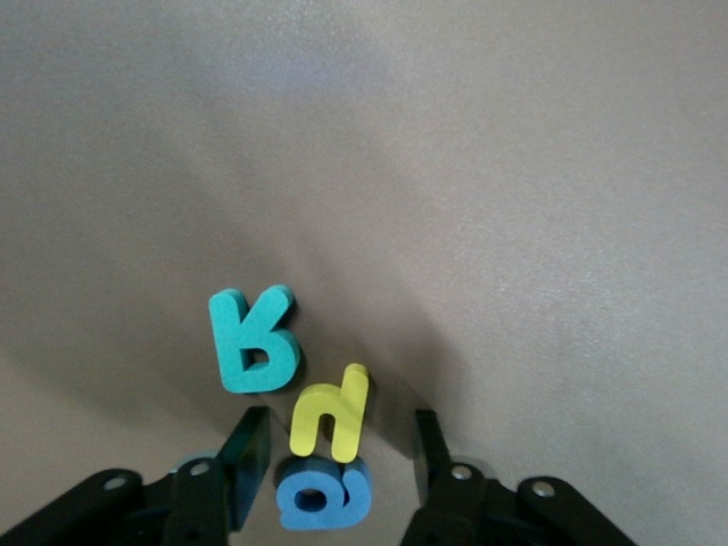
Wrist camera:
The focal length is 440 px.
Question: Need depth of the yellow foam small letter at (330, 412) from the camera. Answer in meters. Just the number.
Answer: 0.143

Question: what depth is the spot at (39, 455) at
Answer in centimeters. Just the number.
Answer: 16.0

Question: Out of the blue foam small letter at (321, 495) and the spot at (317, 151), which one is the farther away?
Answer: blue foam small letter at (321, 495)

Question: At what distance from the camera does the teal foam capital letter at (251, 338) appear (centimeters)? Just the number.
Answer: 13.8

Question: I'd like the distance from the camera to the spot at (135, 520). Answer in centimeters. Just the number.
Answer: 10.2

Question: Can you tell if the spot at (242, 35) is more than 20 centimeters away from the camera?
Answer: no

